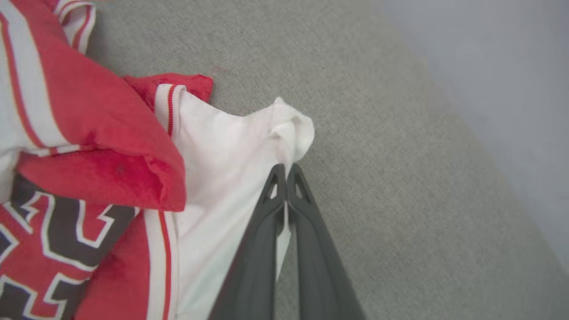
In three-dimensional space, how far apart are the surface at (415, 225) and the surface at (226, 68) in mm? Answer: 202
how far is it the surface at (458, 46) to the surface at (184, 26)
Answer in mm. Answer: 358
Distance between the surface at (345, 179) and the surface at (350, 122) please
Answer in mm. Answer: 49
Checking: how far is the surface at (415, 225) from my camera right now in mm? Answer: 181
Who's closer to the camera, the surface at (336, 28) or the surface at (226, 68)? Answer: surface at (226, 68)
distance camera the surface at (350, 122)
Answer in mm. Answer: 184
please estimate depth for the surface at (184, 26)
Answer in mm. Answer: 170
